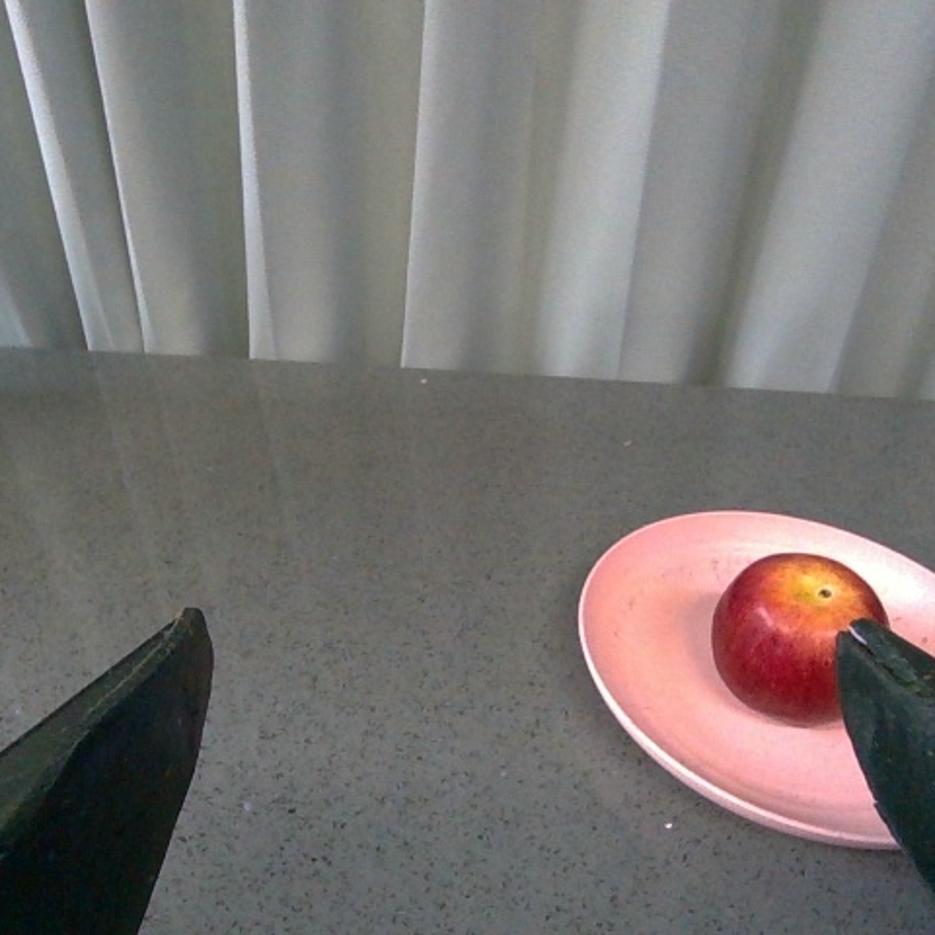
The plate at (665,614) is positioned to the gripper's right.
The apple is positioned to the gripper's right.
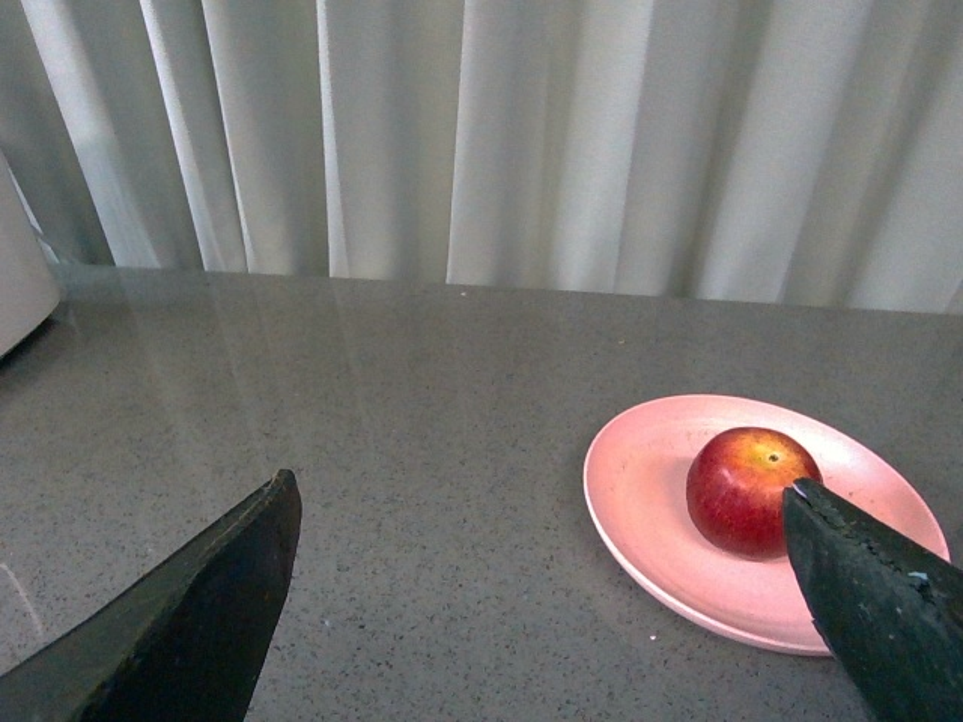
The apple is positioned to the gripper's right.
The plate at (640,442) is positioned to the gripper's right.
